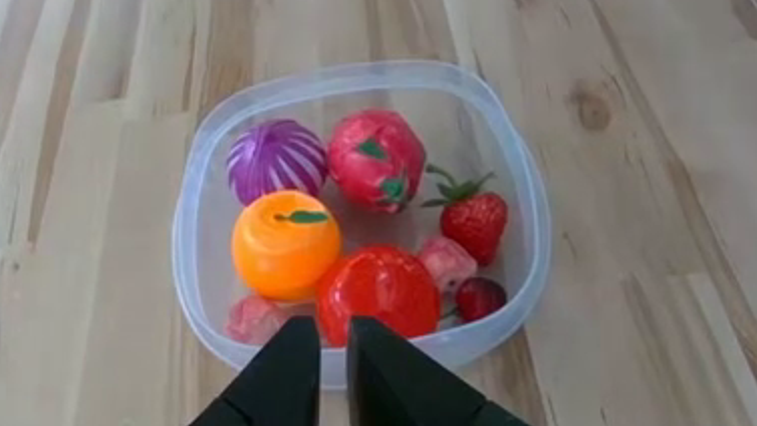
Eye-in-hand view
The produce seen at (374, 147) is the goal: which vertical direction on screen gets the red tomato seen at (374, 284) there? Up.
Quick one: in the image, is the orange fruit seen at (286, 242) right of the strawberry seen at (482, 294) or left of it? Left.
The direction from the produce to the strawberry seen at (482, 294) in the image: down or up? Down.
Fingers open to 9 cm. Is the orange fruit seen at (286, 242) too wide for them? No.
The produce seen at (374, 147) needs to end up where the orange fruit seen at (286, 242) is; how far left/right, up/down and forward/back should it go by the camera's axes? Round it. Left 4 cm; down 4 cm; back 1 cm.
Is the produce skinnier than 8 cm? Yes.
